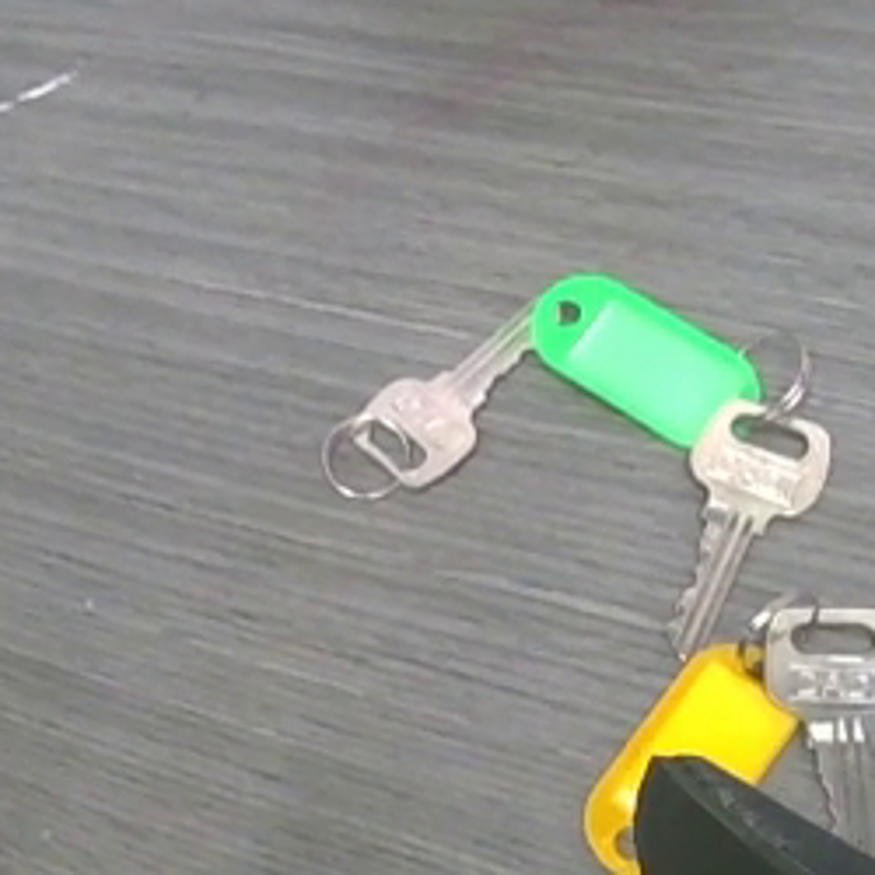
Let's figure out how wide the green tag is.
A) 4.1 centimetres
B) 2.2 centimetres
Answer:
B) 2.2 centimetres
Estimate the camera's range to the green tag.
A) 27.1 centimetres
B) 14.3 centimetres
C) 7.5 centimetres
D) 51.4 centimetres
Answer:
A) 27.1 centimetres
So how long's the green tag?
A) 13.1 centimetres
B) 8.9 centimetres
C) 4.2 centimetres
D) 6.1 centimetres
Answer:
C) 4.2 centimetres
